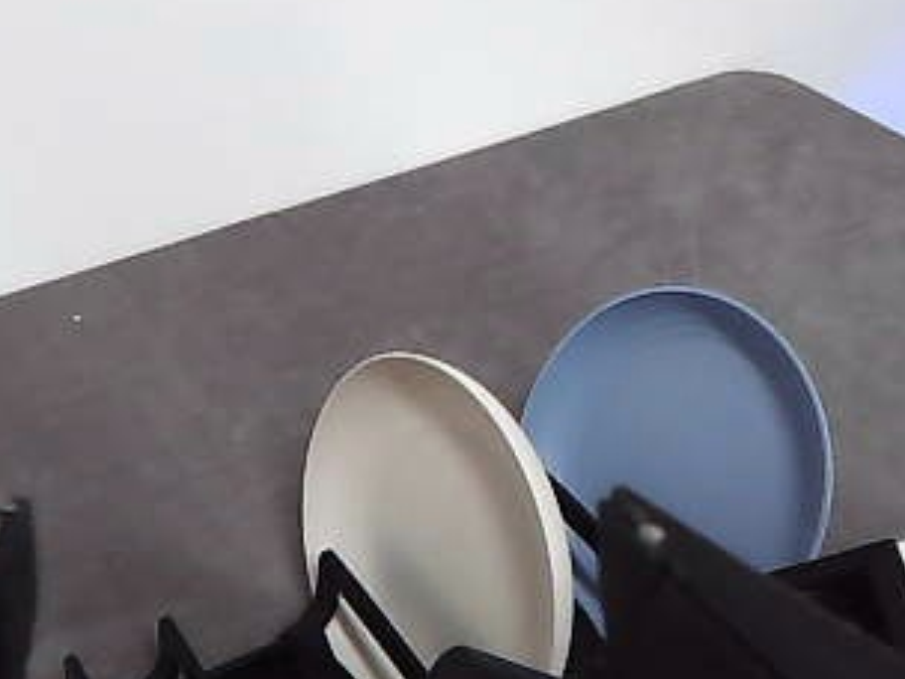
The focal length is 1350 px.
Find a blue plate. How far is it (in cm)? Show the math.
Position in the image: (686, 427)
Edges: (547, 362), (827, 462)
Apparent size = sqrt((827 - 547)^2 + (462 - 362)^2) = 297 px
Actual size: about 16.4 cm
Depth = focal length * actual size / apparent size = 1350 * 16.4 / 297 = 74.5 cm
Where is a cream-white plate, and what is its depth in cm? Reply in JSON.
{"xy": [433, 516], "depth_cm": 68.5}
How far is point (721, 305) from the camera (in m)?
0.713
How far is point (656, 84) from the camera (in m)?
1.247
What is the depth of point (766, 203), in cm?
109.5
